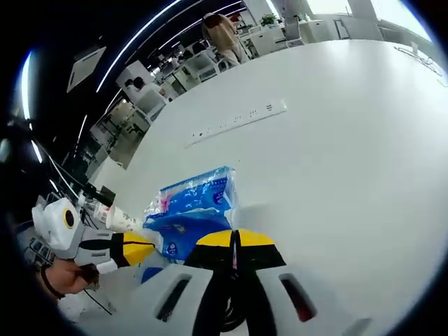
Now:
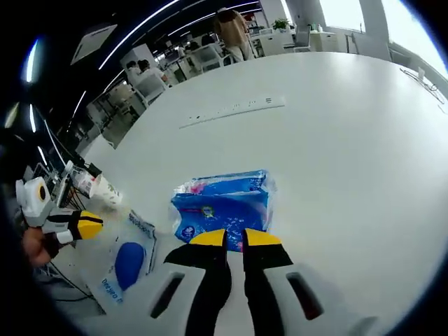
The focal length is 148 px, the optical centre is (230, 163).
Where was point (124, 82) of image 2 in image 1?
[123, 100]
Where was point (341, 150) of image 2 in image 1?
[350, 155]
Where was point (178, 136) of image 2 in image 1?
[184, 156]
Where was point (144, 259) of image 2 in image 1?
hidden
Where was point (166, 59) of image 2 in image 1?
[162, 72]
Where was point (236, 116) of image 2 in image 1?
[238, 129]
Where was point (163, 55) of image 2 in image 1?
[158, 69]
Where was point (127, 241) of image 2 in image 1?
[149, 266]
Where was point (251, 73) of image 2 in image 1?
[247, 78]
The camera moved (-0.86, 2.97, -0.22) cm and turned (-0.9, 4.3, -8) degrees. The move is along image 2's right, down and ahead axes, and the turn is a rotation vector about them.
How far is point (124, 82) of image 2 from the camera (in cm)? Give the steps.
Match in image 1: (123, 100)
Lens distortion: too large to triangulate
Estimated depth ≈ 312.9 cm
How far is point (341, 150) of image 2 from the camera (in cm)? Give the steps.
Match in image 1: (350, 155)
Lens distortion: too large to triangulate
Estimated depth ≈ 18.8 cm
